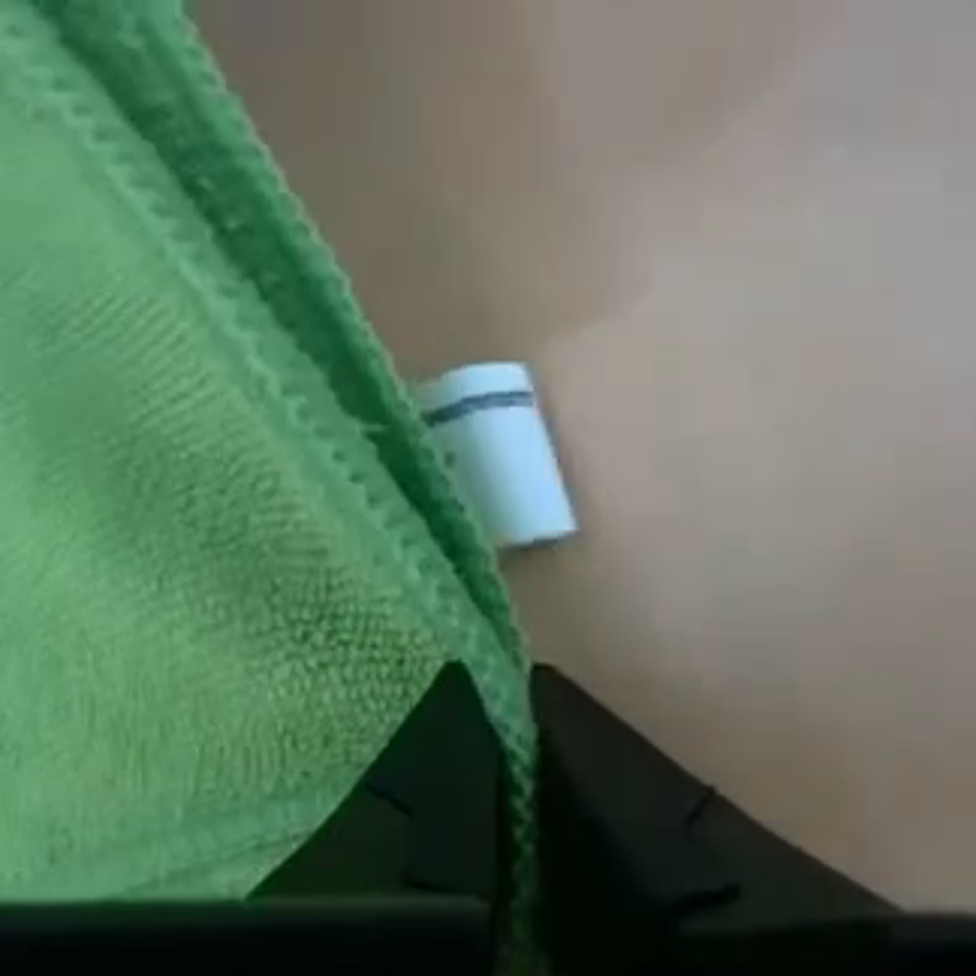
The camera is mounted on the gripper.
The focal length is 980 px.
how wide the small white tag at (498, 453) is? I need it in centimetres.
1.1 cm

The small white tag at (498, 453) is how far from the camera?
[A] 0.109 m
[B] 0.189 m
A

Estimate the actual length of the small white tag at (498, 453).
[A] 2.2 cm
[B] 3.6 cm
A

